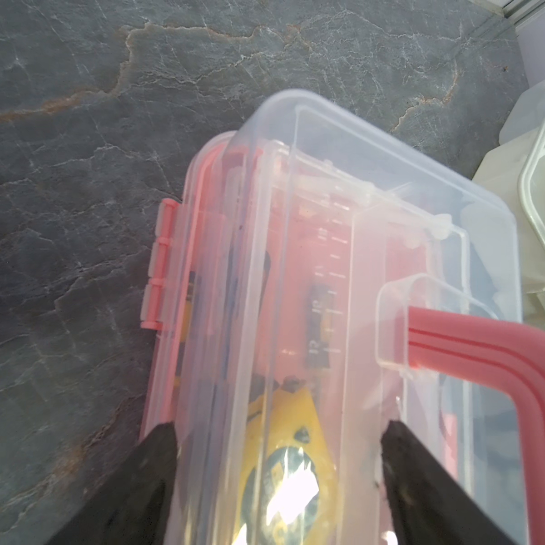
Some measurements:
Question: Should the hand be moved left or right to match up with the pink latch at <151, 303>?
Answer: left

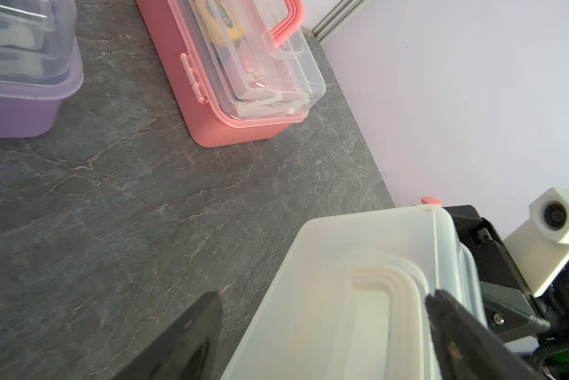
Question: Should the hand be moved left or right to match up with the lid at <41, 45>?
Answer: left

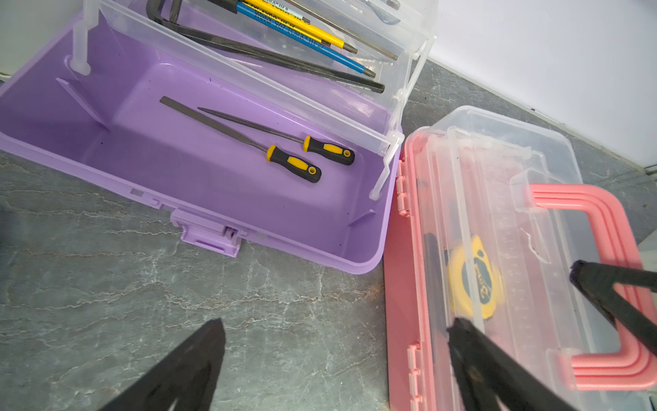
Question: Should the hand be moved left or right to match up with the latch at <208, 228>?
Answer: left

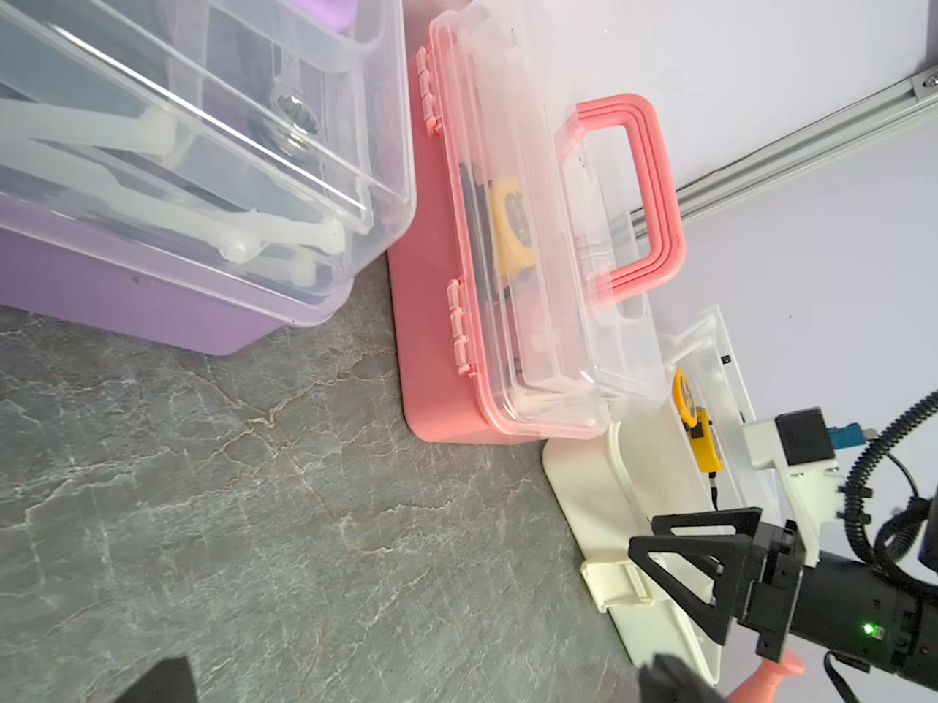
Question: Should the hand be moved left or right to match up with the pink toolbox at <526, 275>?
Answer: right

